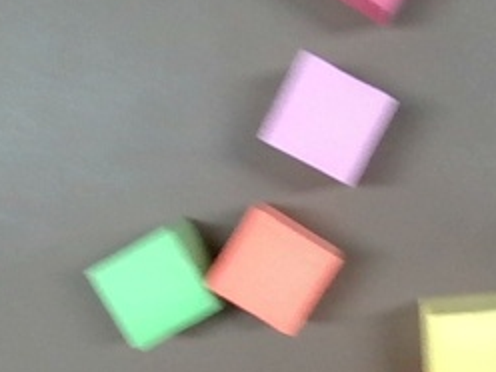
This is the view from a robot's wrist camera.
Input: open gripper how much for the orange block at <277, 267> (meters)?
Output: Somewhere near 0.066 meters.
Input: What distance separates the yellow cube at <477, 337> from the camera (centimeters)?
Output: I'd say 48.8 centimeters.
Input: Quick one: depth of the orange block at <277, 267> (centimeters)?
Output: Around 48.7 centimeters.
